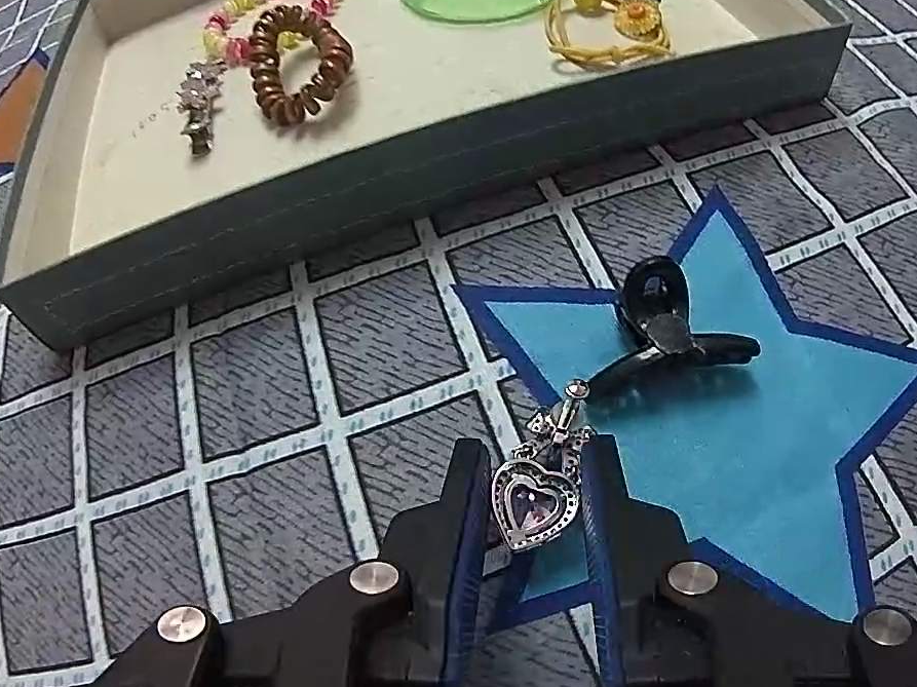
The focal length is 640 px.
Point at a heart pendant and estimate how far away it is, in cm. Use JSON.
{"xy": [538, 501], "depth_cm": 12.8}
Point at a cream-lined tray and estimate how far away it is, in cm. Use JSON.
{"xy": [429, 140], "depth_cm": 15.9}
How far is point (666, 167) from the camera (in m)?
0.20
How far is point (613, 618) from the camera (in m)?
0.07
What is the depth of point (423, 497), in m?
0.14
